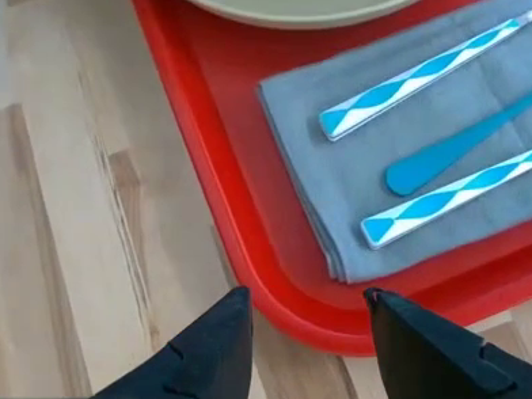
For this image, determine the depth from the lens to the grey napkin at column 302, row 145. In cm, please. 23.7 cm.
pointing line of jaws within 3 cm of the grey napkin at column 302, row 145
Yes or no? Yes.
